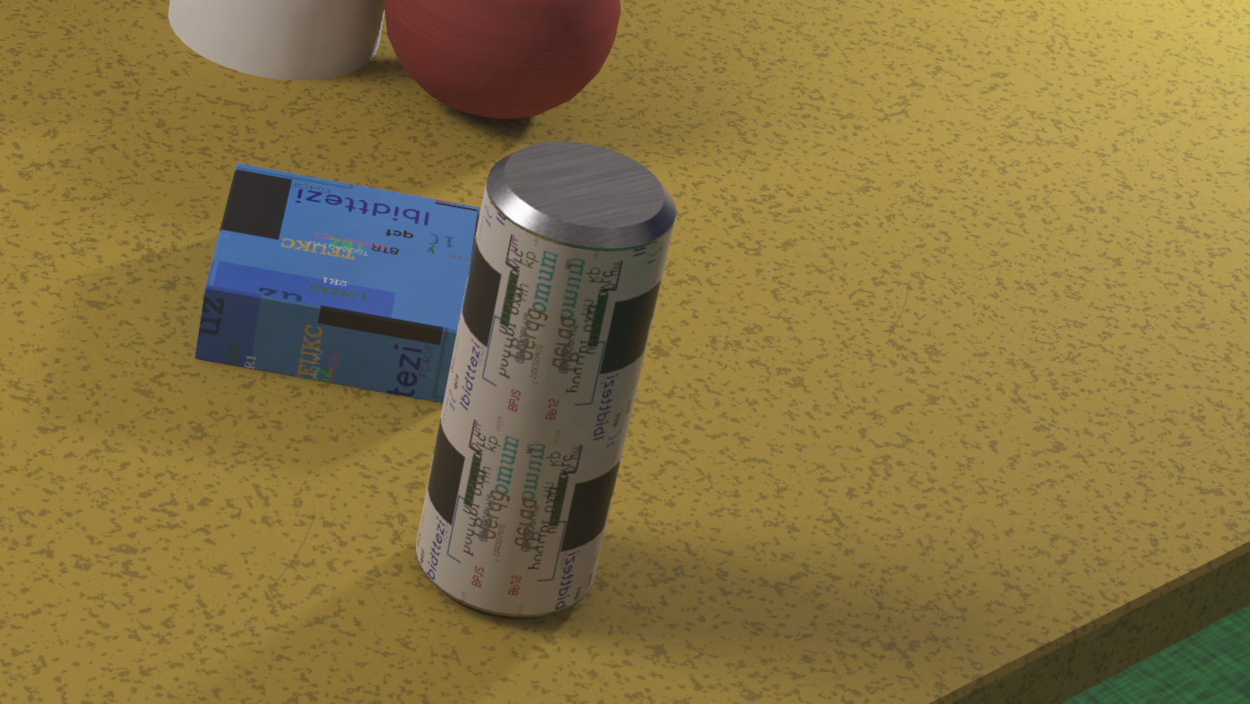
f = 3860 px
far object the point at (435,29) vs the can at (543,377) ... the point at (435,29)
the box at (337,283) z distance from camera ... 1.196 m
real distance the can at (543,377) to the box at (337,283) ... 0.150 m
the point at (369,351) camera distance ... 1.191 m
